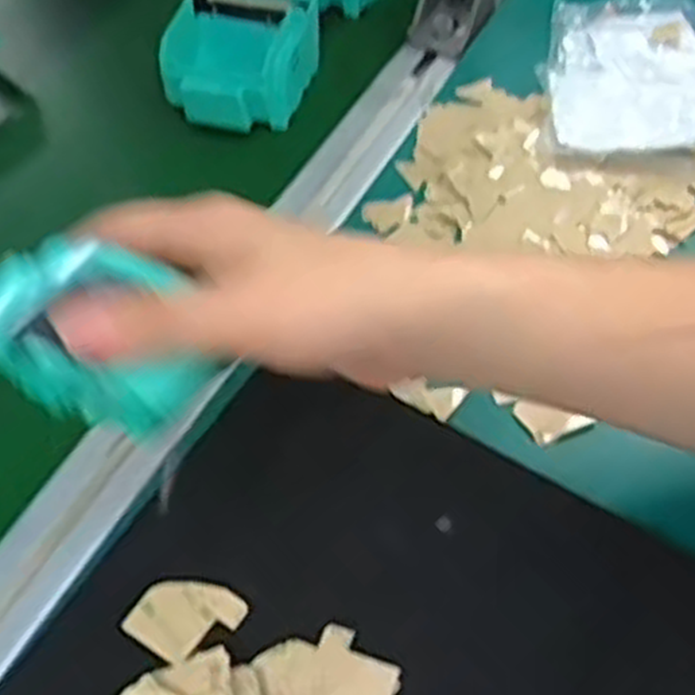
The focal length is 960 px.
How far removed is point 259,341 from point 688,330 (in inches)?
5.64

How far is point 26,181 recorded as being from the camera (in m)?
0.550

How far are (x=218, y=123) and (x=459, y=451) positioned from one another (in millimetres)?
236

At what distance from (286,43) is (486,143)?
0.404ft

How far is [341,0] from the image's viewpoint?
1.853 ft

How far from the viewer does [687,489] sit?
1.255 feet

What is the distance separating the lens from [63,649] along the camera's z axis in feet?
1.277

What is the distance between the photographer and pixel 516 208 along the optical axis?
1.551ft

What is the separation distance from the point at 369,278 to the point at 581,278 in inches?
2.88

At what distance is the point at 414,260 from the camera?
303mm

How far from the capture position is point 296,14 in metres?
0.524

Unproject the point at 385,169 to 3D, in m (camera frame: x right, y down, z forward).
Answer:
(0.021, -0.094, 0.503)

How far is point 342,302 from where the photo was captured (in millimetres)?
297

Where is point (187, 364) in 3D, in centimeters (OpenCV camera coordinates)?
(-4.6, 0.5, 29.2)

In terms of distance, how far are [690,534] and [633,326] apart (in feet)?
0.367

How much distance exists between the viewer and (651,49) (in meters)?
0.509

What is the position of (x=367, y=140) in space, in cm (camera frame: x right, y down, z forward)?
(1.1, -11.1, 51.4)
